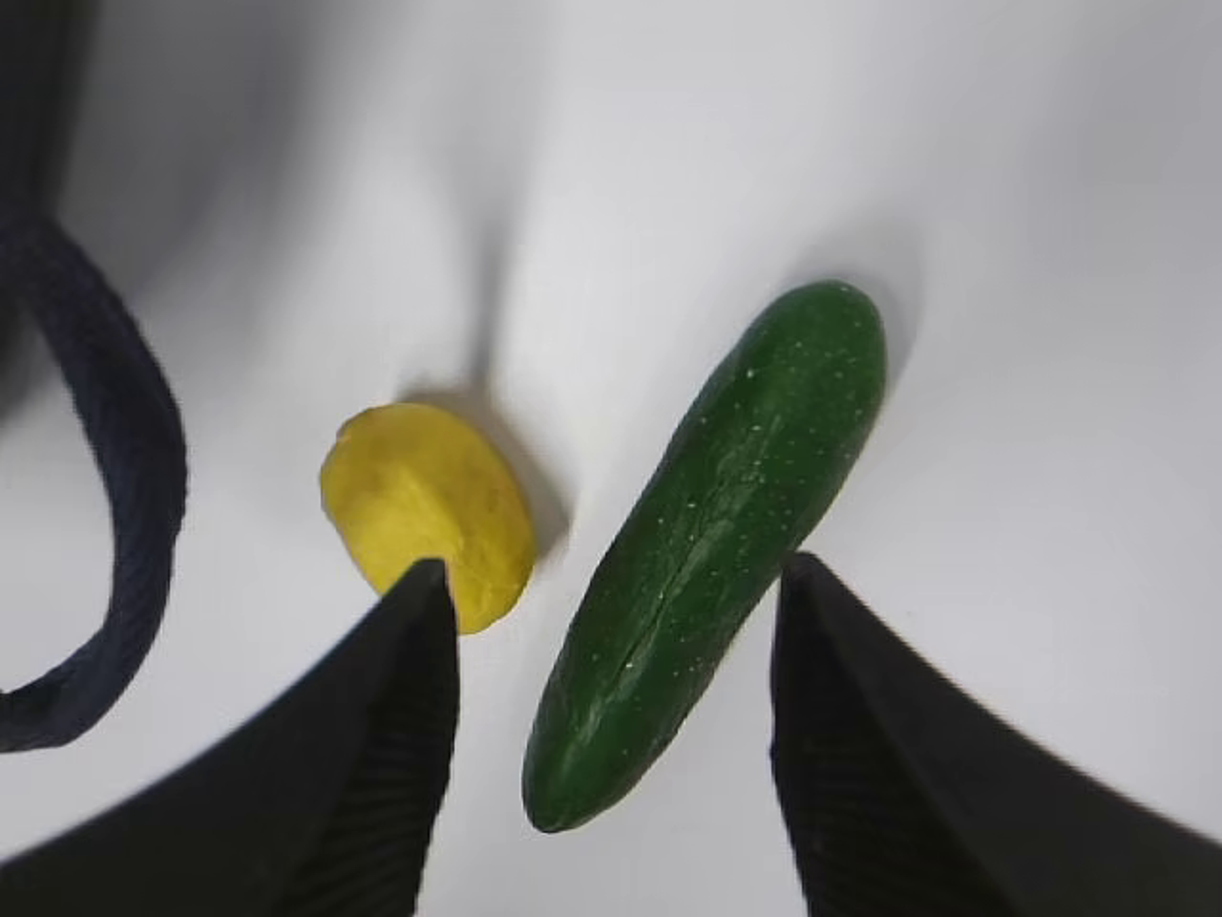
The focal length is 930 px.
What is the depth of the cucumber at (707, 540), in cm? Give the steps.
True size ~ 16.8 cm
Opposite edges: (531, 822), (862, 292)
Apparent size = sqrt((862 - 531)**2 + (822 - 292)**2) = 625 px
Depth = focal length * true size / apparent size = 930 * 16.8 / 625 = 25.0 cm
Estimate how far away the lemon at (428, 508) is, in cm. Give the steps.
True size ~ 6.7 cm
Opposite edges: (367, 410), (497, 619)
Apparent size = sqrt((497 - 367)**2 + (619 - 410)**2) = 246 px
Depth = focal length * true size / apparent size = 930 * 6.7 / 246 = 25.3 cm
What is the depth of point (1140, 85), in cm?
22.4
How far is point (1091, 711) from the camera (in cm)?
26.9
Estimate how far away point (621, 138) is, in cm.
24.9
